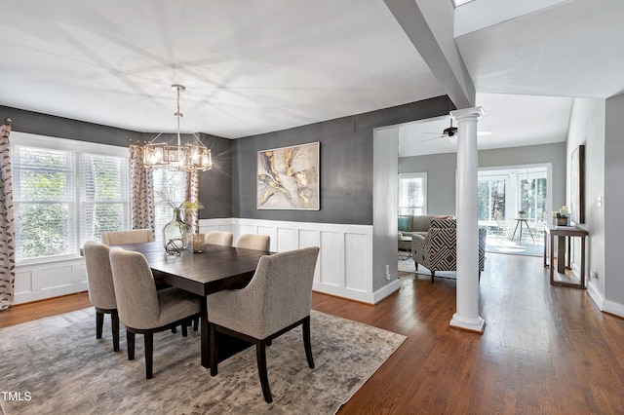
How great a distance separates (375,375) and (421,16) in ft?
7.57

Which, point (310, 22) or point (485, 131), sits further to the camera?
point (485, 131)

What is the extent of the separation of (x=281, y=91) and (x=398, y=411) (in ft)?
9.47

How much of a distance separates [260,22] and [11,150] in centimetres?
377

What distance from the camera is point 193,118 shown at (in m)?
4.11

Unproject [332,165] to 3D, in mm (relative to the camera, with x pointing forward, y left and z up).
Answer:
(4129, -290, 587)

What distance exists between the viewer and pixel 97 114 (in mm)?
3904

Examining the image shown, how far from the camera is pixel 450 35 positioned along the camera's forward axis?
198 cm

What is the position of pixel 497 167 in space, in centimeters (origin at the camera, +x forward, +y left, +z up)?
(754, -469, 102)

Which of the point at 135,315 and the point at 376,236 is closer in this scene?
the point at 135,315

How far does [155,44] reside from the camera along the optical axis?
7.09 ft

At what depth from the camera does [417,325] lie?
3070 millimetres

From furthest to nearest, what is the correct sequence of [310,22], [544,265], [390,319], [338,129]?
[544,265] > [338,129] > [390,319] > [310,22]

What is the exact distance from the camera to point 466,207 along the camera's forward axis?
2951 millimetres

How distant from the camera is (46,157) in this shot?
3.92 meters

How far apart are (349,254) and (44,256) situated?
399 centimetres

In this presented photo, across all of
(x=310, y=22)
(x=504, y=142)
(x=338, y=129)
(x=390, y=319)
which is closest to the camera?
(x=310, y=22)

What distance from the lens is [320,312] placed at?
3.47 m

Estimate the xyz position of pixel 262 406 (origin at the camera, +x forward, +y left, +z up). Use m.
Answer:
(1.86, 0.31, -1.24)

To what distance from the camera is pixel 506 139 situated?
6770mm

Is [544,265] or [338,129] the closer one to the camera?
[338,129]

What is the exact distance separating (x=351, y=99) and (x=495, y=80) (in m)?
1.38

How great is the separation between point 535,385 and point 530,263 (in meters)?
4.67
